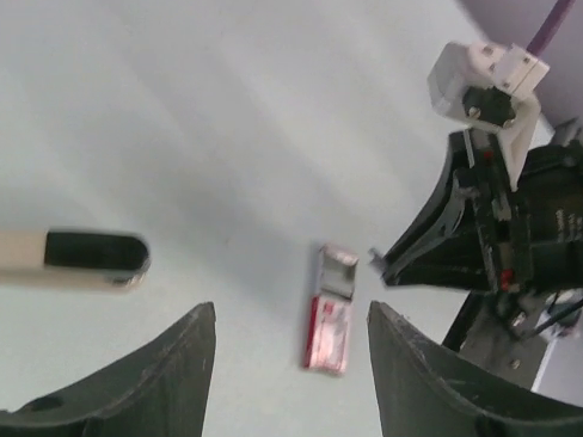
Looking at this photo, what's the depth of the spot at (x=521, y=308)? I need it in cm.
56.2 centimetres

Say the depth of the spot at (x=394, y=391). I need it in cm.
10.5 centimetres

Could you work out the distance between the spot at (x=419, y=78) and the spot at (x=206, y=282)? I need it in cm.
38.7 centimetres

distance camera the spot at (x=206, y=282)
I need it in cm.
37.2 centimetres

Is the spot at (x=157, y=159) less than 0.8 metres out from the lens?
yes

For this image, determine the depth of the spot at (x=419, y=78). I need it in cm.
58.9 centimetres

